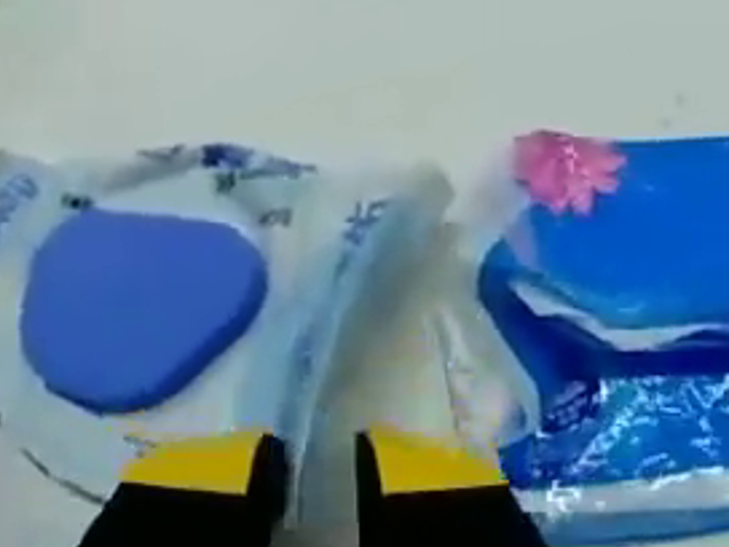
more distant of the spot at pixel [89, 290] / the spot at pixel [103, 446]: the spot at pixel [89, 290]
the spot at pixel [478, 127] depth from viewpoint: 186 mm
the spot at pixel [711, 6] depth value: 174 mm
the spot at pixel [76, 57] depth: 321 mm
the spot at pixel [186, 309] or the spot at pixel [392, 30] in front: the spot at pixel [186, 309]
